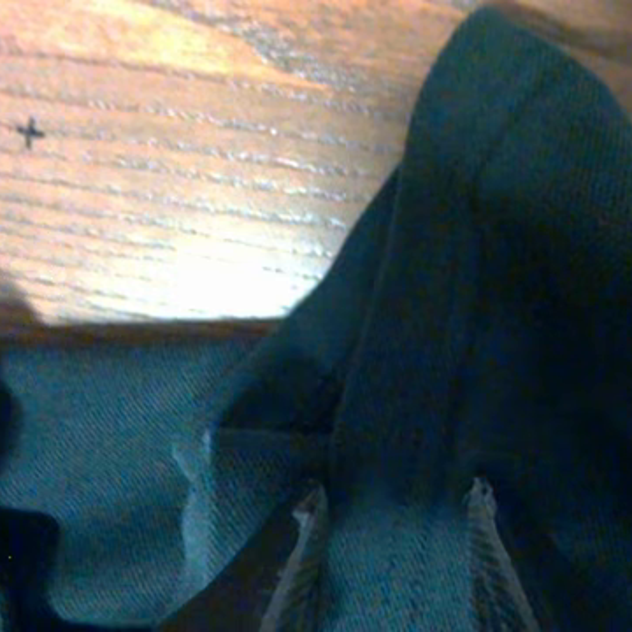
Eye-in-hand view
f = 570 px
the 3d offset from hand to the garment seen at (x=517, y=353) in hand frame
2.2 cm to the right, 2.1 cm up and 2.1 cm forward to get there.
